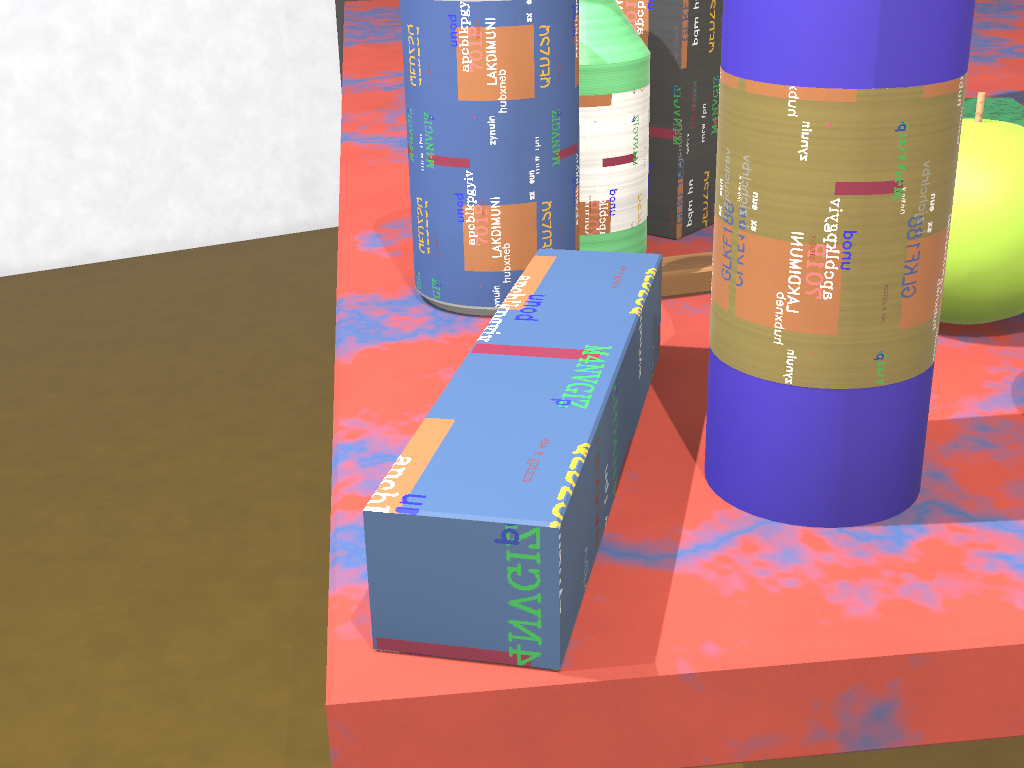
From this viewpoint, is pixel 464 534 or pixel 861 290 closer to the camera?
pixel 464 534

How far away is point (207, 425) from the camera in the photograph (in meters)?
2.671

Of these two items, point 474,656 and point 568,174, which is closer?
point 474,656

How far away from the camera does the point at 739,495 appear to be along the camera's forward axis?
1.160 ft

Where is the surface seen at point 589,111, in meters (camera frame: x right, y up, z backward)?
(0.031, 0.110, -0.525)

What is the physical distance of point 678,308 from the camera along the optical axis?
50.4 centimetres

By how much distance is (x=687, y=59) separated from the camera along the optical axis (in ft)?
1.829

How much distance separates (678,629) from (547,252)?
0.180m

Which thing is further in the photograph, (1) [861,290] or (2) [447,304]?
(2) [447,304]

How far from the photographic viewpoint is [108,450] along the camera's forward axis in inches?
101.28

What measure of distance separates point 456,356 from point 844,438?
0.167 m

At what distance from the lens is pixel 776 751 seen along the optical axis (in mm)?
302

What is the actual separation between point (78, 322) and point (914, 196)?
3.172 meters

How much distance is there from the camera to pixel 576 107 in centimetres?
48.9

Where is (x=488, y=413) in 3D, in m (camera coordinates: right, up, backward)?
(-0.006, -0.007, -0.326)

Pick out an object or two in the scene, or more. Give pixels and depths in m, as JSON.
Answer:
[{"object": "box", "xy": [517, 467], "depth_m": 0.299}]

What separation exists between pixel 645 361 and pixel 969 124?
151 mm

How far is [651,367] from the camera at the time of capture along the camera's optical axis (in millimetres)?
435
